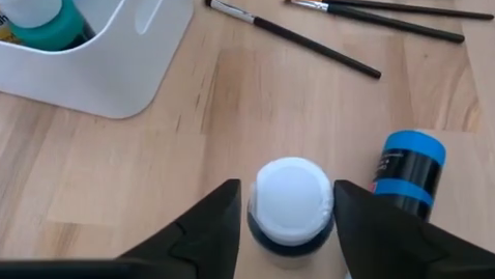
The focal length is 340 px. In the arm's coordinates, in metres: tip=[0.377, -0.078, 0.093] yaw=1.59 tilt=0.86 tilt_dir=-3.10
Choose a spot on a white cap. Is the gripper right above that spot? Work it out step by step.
White cap: at (289, 208)
Where the gripper would land: (289, 197)
Error right in the image ≈ -0.001 m
Error up in the image ≈ -0.006 m
Image right, in the arm's axes = (cos(yaw), sin(yaw)) = (cos(1.59), sin(1.59)) = (-0.019, 1.000)
Image up, in the arm's axes = (-sin(yaw), cos(yaw)) = (-1.000, -0.019)
Move = error right · image right + error up · image up = -0.001 · (-0.019, 1.000) + (-0.006) · (-1.000, -0.019) = (0.006, -0.001) m
New position = tip + move = (0.377, -0.078) + (0.006, -0.001) = (0.383, -0.079) m
Length of the move = √(0.006² + (-0.001)²) = 0.006 m
Lined up (within 0.02 m)? 0.006 < 0.02, so yes
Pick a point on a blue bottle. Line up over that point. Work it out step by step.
Blue bottle: at (410, 167)
Where the gripper would land: (289, 197)
Error right in the image ≈ 0.068 m
Error up in the image ≈ 0.036 m
Image right, in the arm's axes = (cos(yaw), sin(yaw)) = (cos(1.59), sin(1.59)) = (-0.019, 1.000)
Image up, in the arm's axes = (-sin(yaw), cos(yaw)) = (-1.000, -0.019)
Move = error right · image right + error up · image up = 0.068 · (-0.019, 1.000) + 0.036 · (-1.000, -0.019) = (-0.037, 0.067) m
New position = tip + move = (0.377, -0.078) + (-0.037, 0.067) = (0.340, -0.011) m
Length of the move = √((-0.037)² + 0.067²) = 0.077 m
Lined up to begin with (within 0.02 m)? 0.077 ≥ 0.02, so no
